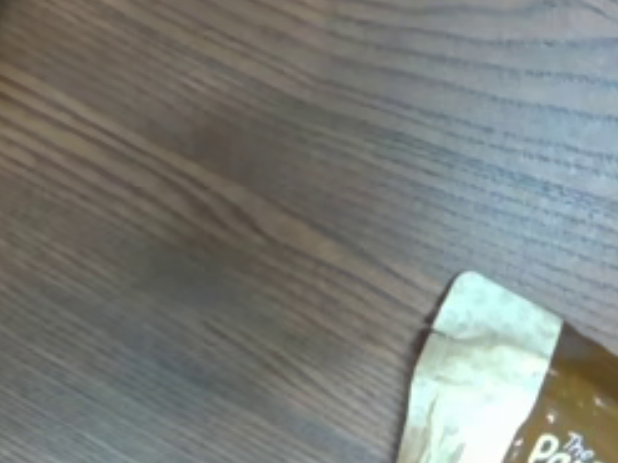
Find the distance between point column 105, row 155 and the camera. Reply in plain English.
0.322 meters.

How long would a straight line from point column 105, row 155 to point column 382, row 210 be? Reply in plain English.
Best guess: 0.112 meters.

Distance of point column 292, row 75 from the lens? Reply in plain English.
I'd estimate 0.314 meters.

From the camera, how far is point column 464, row 392? Reply in plain English.
About 0.307 meters.

camera to point column 362, row 299 distance pls
Reply in plain English.
Roughly 0.322 meters from the viewpoint.

Not the pixel distance, the real one: how far is point column 292, row 75 from point column 18, row 217? Reply in plain English.
Approximately 0.125 meters.

